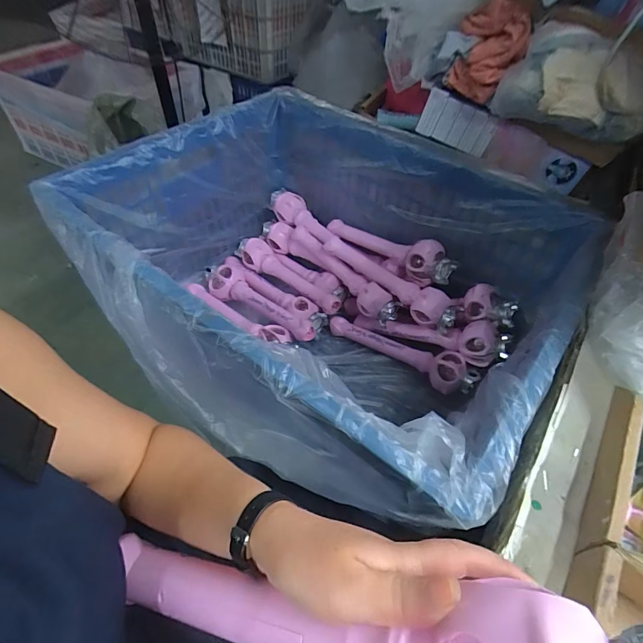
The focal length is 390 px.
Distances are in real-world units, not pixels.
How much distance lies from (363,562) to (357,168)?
2.780ft

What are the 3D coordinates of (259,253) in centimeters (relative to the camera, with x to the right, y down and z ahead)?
(-16.7, -18.2, 103.8)

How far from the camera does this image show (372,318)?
930 mm

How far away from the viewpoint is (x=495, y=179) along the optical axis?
2.434ft

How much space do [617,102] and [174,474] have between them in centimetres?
78.4

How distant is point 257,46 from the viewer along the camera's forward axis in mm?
1517

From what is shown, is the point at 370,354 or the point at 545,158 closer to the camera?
the point at 545,158

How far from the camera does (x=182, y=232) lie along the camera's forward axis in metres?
0.885

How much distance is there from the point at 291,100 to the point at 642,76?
652mm

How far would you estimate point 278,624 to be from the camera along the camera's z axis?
0.220 meters

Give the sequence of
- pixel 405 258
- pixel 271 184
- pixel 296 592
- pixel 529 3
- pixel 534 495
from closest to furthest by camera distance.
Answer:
pixel 296 592 → pixel 534 495 → pixel 529 3 → pixel 405 258 → pixel 271 184

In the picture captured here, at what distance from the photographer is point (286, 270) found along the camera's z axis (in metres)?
1.035

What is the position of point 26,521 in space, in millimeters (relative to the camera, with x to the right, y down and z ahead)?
(-142, 97, 187)

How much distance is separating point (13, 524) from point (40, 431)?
0.141ft

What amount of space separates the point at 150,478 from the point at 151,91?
5.390 ft

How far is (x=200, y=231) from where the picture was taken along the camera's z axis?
3.021ft

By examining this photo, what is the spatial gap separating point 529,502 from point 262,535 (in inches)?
11.51

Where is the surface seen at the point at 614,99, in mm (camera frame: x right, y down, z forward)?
(447, -340, 590)

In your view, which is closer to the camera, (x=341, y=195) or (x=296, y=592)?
(x=296, y=592)

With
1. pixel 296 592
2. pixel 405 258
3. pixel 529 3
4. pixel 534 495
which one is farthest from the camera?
pixel 405 258

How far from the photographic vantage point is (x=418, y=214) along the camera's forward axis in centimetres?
88.4

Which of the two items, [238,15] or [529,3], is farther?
[238,15]

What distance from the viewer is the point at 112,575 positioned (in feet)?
0.789
